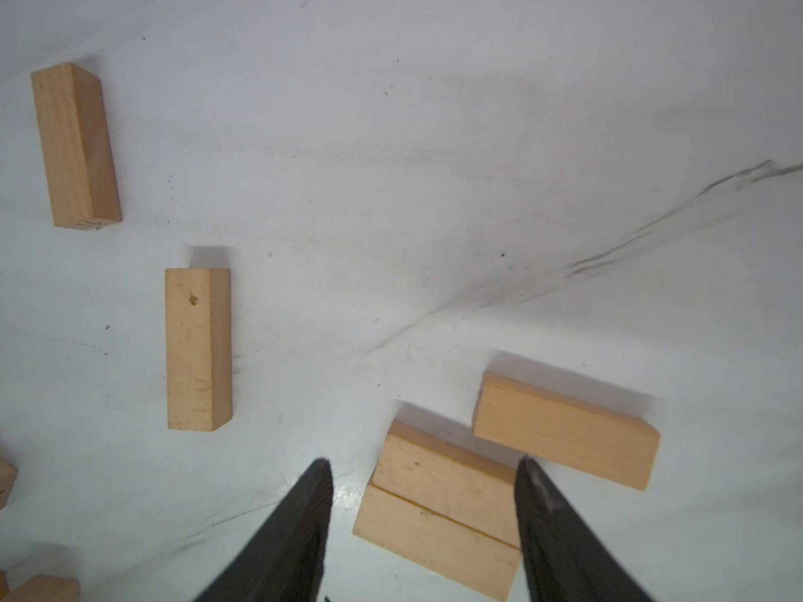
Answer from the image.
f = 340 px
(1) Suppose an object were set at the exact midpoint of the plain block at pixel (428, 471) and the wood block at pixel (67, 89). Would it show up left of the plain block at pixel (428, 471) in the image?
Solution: Yes
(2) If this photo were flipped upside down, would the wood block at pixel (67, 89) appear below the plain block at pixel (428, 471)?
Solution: Yes
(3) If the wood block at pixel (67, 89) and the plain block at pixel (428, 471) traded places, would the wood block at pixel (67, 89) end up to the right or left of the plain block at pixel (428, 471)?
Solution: Right
